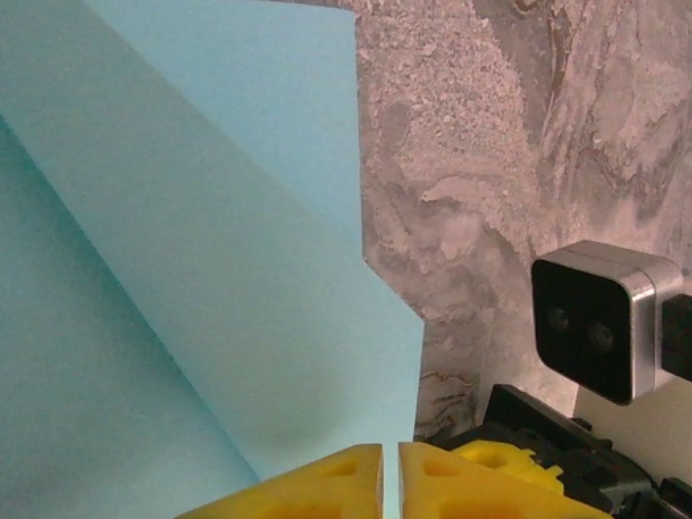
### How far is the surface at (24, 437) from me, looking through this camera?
The camera is 8.3 centimetres from the surface at (24, 437).

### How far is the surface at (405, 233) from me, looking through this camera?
Roughly 14.6 centimetres.

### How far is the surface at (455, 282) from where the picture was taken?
Estimated at 17.3 centimetres.

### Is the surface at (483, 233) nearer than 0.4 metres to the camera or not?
Yes.

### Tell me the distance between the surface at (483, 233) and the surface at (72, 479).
Estimated: 13.9 centimetres.

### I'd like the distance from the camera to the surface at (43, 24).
7.2 centimetres.

